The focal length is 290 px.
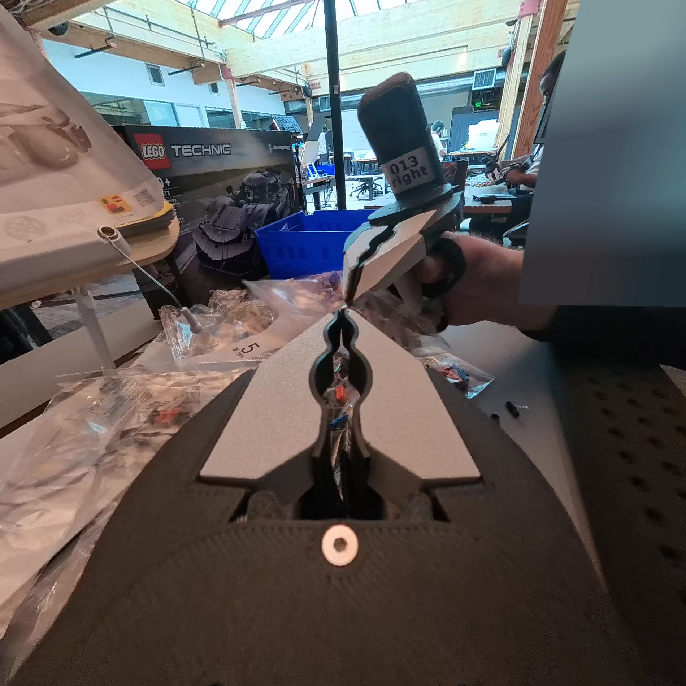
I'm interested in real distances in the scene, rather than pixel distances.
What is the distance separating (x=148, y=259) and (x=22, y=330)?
1140 mm

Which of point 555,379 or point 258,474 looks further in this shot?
point 555,379

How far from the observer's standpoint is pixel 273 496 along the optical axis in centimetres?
6.5

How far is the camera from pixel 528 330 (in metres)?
0.316

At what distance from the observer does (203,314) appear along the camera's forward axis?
0.394 m

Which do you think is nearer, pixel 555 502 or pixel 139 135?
pixel 555 502

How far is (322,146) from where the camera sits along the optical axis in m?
4.747

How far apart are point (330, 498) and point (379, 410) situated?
0.508 feet

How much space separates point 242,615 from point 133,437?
0.265 m

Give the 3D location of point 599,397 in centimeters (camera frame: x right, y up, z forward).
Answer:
(22.3, -4.8, 25.3)

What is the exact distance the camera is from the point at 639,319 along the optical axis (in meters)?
0.262

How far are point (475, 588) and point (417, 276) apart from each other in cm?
18.8

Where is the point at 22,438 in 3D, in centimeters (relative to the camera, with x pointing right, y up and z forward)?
(-31.1, -9.3, 28.2)

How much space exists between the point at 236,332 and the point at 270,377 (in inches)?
11.81

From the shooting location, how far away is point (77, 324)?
209.7cm

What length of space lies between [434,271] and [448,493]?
0.572ft

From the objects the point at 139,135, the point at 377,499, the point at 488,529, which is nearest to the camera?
the point at 488,529

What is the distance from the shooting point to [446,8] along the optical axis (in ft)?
15.242

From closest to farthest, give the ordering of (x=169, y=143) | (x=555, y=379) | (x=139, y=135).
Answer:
(x=555, y=379), (x=139, y=135), (x=169, y=143)

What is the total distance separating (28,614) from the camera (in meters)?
0.167

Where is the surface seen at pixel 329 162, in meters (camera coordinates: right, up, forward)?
(-0.219, 3.011, 4.866)

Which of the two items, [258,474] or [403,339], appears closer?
[258,474]

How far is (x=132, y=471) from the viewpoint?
0.781 ft
